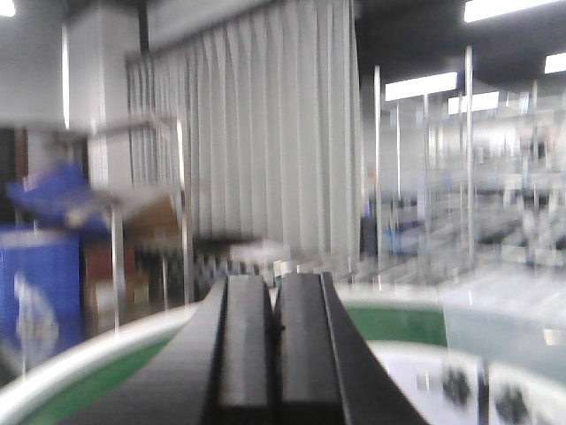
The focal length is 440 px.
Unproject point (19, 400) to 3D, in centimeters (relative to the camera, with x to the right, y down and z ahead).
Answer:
(-52.9, 43.4, 92.2)

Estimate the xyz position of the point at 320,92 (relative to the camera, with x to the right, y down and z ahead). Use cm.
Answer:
(27.4, -56.7, 246.9)

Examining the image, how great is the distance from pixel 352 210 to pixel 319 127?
19.98 inches

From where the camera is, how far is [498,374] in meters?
0.968

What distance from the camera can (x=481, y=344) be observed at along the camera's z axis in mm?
1075

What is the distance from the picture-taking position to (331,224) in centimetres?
246.5

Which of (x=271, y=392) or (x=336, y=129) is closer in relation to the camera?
(x=271, y=392)

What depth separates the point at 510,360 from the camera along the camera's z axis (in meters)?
1.033

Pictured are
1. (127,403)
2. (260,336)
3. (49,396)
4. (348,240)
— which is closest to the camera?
(127,403)

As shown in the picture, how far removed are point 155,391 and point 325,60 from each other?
2515mm

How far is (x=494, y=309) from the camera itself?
1.037 metres

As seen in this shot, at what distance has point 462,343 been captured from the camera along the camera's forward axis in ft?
3.627

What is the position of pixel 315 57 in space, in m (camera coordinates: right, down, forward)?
(0.245, -0.764, 2.483)

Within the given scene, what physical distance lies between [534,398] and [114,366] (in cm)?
92.0

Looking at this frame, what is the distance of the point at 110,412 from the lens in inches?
2.51

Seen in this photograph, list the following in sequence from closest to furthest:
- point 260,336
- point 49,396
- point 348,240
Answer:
point 260,336
point 49,396
point 348,240

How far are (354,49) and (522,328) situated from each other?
67.15 inches

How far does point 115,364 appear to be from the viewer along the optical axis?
106.2 centimetres

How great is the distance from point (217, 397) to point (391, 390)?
1.10 inches

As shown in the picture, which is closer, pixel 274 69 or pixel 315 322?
pixel 315 322

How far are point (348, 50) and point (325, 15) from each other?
26.5 cm

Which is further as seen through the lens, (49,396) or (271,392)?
(49,396)

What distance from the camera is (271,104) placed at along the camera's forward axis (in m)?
2.691
